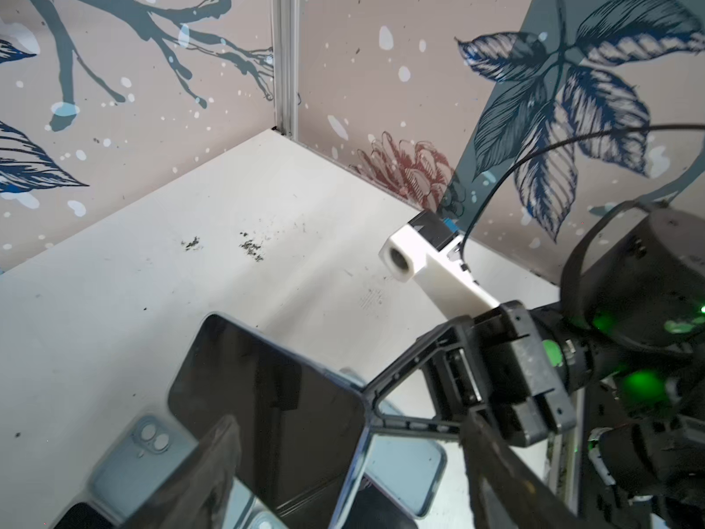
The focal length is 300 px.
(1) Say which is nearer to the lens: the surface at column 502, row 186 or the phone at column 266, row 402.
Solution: The phone at column 266, row 402
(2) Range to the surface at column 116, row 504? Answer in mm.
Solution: 283 millimetres
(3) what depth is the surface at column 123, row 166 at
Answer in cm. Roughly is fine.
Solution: 48 centimetres
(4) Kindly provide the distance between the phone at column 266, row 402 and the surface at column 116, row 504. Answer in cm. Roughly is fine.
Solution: 23 centimetres
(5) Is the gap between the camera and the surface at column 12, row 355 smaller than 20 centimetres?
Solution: No
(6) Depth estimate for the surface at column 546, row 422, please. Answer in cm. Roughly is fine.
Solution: 15 centimetres
